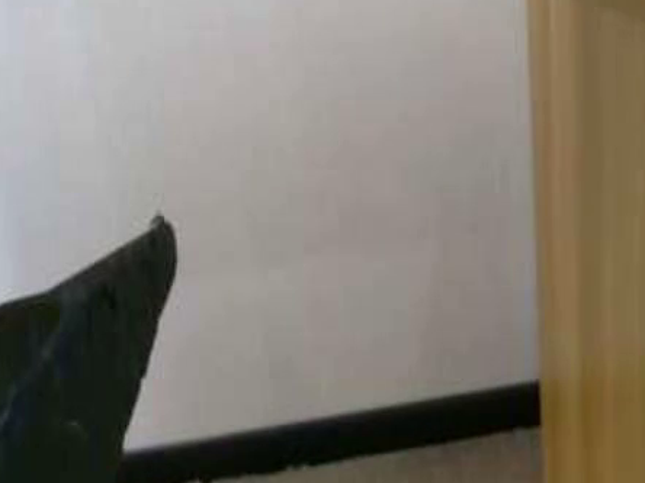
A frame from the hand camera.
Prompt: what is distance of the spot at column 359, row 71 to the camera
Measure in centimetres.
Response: around 82cm

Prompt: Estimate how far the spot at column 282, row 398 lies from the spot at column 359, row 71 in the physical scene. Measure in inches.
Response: around 13in

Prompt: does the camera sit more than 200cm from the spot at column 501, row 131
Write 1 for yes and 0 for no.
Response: 0

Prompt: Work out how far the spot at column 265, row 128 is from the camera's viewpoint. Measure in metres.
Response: around 0.84m

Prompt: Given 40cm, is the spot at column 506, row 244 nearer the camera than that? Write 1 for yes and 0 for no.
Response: 0

